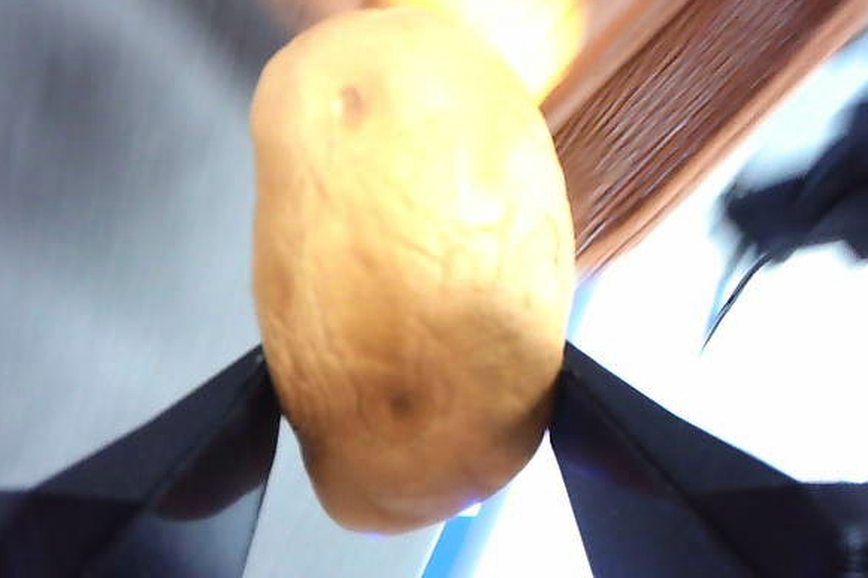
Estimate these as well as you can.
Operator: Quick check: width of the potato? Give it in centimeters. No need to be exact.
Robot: Approximately 5 centimeters.
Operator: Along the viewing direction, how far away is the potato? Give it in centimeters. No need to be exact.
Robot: Approximately 10 centimeters.
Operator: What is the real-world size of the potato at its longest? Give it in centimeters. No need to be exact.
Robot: Approximately 9 centimeters.
